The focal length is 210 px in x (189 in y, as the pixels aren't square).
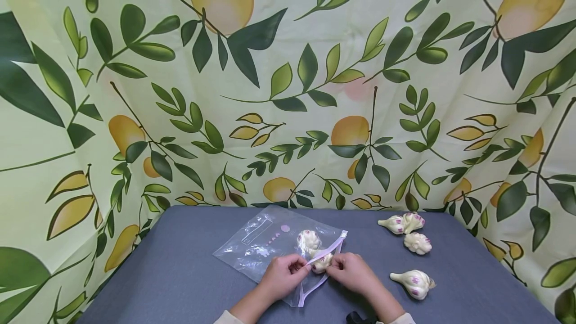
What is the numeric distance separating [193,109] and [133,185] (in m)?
0.250

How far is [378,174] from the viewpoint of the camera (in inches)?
26.23

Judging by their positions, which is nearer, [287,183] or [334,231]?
[334,231]

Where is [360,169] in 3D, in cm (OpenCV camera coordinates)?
(23.1, 2.6, 65.4)

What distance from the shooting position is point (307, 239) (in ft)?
1.841

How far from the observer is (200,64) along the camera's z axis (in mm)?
457

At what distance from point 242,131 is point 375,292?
0.498 meters

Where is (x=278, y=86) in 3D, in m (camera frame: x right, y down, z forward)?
(-0.021, -0.202, 0.498)

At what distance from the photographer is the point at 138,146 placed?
566 millimetres

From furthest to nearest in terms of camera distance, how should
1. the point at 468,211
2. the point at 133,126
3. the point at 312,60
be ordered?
the point at 468,211, the point at 133,126, the point at 312,60

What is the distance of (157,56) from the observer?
0.444 metres

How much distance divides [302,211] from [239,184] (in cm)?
24.4

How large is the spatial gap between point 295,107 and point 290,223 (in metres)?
0.399

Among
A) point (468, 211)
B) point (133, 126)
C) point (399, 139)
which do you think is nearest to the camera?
point (133, 126)

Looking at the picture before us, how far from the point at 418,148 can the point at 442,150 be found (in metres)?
0.062

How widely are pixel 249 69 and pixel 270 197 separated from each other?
0.446 m

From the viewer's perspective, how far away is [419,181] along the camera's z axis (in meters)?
0.679

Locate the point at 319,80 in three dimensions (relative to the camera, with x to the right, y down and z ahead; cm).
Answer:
(7.7, -21.4, 48.7)

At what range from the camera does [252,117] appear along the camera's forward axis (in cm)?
53.9

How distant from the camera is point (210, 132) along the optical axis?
0.562m

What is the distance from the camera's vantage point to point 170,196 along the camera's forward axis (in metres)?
0.718

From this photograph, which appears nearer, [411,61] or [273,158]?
[411,61]

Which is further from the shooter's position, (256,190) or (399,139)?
(256,190)
